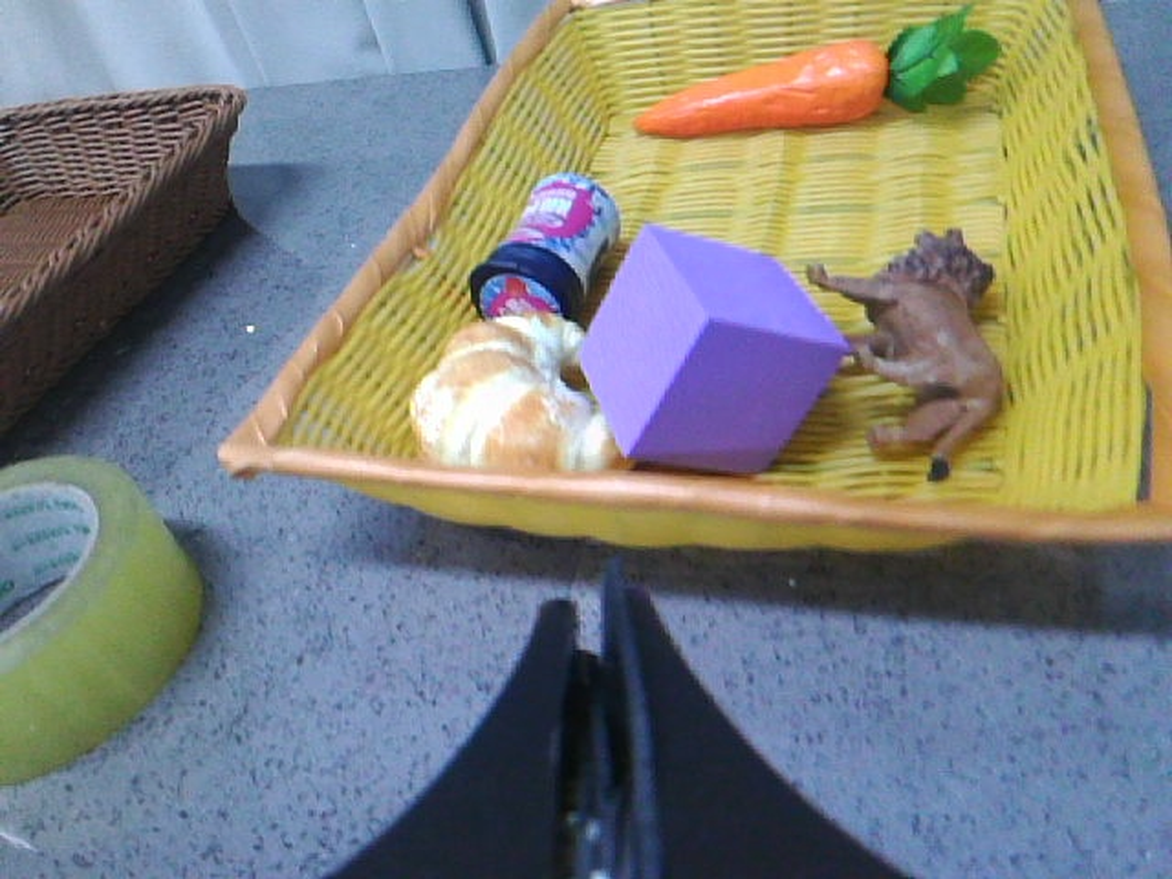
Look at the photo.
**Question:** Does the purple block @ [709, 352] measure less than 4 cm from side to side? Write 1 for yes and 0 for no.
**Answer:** 0

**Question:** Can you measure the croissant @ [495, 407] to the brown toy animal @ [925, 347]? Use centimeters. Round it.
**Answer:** roughly 15 cm

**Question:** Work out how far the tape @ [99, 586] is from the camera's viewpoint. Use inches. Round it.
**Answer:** roughly 12 in

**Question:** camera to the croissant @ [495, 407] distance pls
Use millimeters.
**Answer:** roughly 310 mm

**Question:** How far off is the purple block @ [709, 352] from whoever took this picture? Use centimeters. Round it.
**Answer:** roughly 28 cm

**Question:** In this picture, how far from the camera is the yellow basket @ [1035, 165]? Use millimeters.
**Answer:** roughly 402 mm

